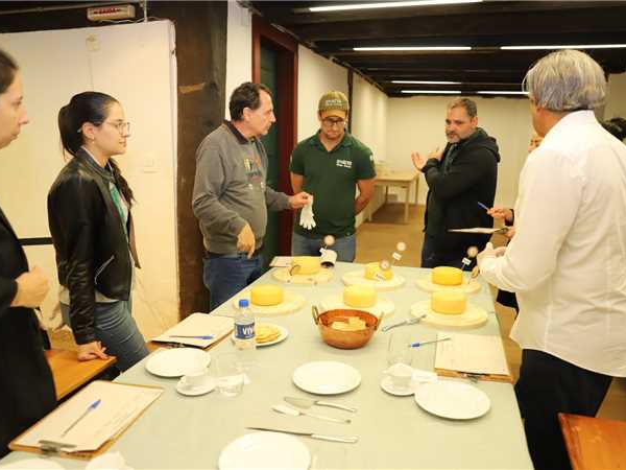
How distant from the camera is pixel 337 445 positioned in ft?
3.40

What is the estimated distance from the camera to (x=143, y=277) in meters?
3.21

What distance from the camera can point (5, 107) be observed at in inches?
43.5

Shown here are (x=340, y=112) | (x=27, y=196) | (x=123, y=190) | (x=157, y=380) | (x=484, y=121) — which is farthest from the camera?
(x=484, y=121)

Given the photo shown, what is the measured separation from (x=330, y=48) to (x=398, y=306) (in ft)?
11.6

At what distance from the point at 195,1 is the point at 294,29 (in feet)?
4.18

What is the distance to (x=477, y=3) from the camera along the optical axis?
3.12 metres

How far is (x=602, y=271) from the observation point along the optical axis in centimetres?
134

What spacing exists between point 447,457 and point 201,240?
7.82ft

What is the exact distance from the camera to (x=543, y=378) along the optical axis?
1.46 meters

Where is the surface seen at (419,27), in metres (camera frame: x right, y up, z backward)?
(0.79, 1.52, -3.59)

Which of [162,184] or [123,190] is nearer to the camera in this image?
[123,190]

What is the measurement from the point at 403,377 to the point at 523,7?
2.78 m

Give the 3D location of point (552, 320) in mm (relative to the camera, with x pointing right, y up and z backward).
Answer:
(689, -245, -1402)

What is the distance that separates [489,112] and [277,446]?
9.84m

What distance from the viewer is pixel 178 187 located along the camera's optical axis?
9.92 ft

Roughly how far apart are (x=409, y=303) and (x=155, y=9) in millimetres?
2284

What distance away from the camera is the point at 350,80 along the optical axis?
6.36m

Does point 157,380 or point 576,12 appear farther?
point 576,12

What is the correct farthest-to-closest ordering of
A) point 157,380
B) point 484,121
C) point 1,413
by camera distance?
point 484,121 > point 157,380 > point 1,413

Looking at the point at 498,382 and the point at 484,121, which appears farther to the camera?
the point at 484,121

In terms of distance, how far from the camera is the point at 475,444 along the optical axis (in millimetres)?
1047

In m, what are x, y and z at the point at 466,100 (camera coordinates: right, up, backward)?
(0.85, 0.74, -2.71)
